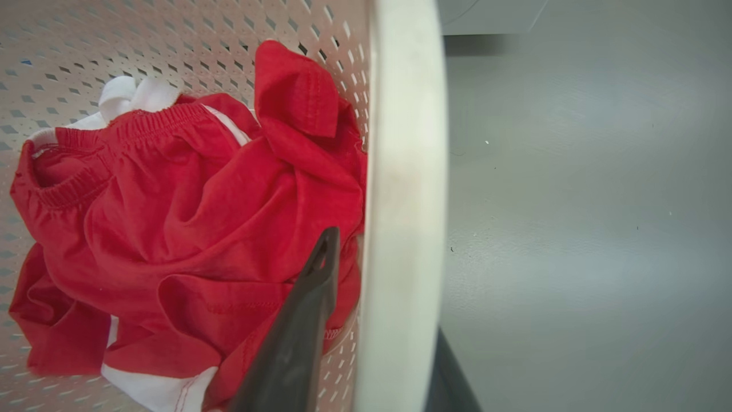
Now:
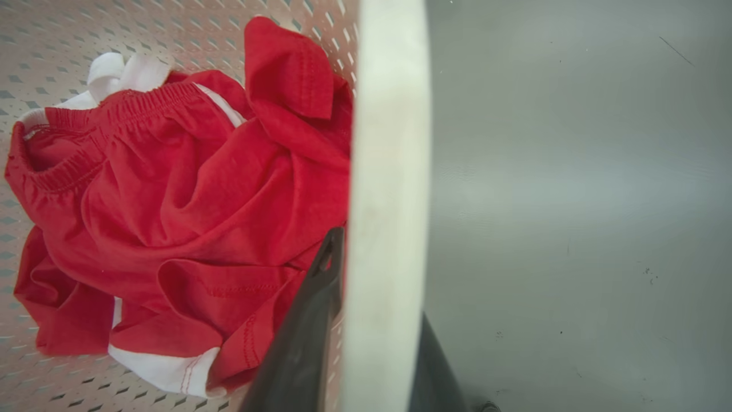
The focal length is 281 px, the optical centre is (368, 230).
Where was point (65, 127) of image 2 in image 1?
moved
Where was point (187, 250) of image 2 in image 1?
moved
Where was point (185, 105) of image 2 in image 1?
moved
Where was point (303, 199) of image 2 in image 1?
moved
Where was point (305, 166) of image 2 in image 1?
moved
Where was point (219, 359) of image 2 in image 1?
moved
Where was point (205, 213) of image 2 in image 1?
moved
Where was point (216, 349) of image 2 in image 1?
moved
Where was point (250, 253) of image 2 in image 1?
moved
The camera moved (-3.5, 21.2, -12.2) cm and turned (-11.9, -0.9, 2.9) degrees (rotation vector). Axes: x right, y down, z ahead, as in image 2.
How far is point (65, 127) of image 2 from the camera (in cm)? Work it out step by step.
Same point in image 1: it moved, so can't triangulate
Estimated depth: about 15.5 cm
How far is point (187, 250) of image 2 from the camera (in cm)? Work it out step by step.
Same point in image 1: it moved, so can't triangulate
Estimated depth: about 13.6 cm
